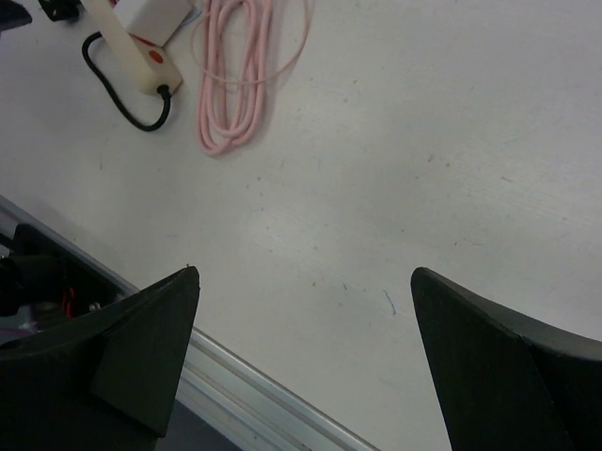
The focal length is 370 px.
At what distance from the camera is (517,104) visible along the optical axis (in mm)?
296

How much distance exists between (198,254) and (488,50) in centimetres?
34.4

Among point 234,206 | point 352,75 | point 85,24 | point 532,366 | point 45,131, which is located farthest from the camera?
point 45,131

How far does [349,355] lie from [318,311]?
0.169 ft

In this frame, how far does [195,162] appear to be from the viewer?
1.361ft

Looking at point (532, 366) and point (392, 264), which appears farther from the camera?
point (392, 264)

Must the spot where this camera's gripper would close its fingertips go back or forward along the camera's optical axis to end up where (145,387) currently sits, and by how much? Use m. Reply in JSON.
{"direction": "back", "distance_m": 0.049}

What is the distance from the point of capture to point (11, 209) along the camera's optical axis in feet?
1.774

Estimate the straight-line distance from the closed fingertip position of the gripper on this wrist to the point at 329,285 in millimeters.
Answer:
217

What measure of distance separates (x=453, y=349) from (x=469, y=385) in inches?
0.49

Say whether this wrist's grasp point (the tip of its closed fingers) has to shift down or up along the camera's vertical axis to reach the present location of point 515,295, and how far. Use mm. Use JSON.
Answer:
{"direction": "down", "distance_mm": 35}

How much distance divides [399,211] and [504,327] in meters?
0.250

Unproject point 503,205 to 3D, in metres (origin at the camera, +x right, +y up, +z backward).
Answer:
(0.161, 0.022, -0.303)

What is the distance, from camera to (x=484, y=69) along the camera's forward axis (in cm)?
30.4

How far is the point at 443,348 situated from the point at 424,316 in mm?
19

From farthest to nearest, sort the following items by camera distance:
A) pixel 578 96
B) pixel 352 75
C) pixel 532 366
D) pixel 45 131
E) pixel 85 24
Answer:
pixel 45 131 → pixel 85 24 → pixel 352 75 → pixel 578 96 → pixel 532 366

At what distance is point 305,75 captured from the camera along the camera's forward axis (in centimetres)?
36.3

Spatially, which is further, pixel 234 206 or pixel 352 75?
pixel 234 206

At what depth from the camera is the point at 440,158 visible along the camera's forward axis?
32.0 centimetres

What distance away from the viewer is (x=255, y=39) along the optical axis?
370mm

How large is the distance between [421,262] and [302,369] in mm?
163

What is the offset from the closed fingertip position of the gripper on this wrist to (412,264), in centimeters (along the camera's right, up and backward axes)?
(9.5, -1.2, -18.2)

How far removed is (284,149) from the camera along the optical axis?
0.374 m

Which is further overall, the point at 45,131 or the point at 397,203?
the point at 45,131

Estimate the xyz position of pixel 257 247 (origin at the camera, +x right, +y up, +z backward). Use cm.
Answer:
(-5.4, -1.7, -39.0)

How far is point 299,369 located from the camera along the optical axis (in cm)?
37.8

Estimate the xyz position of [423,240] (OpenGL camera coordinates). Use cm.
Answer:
(10.2, -0.8, -32.7)
